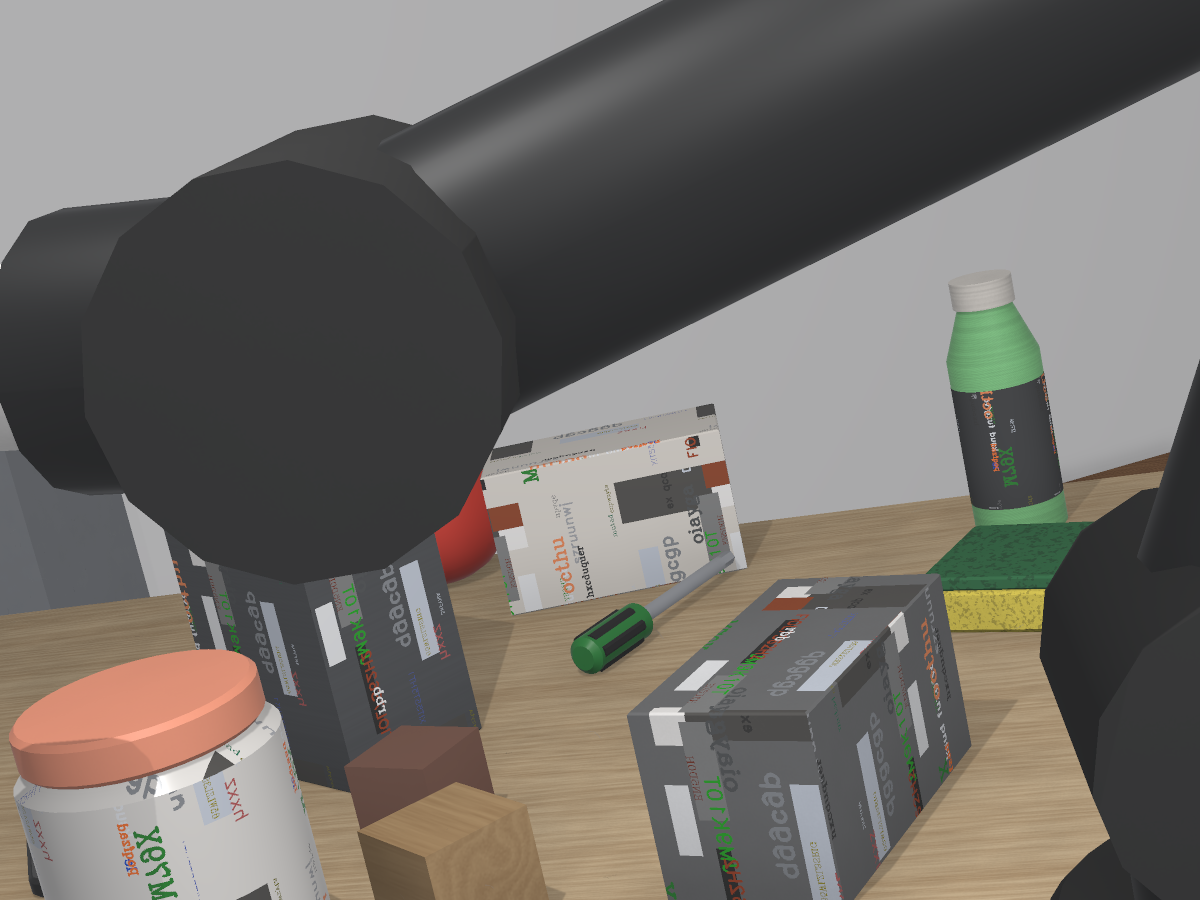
- Depth of the box @ <802, 739> from the viewer?
- 657 mm
- How far into the scene is pixel <686, 383>, counting from the camera?
- 3737 mm
- From where the camera stands, is the bottle @ <1002, 406> or pixel <295, 892> closer?
- pixel <295, 892>
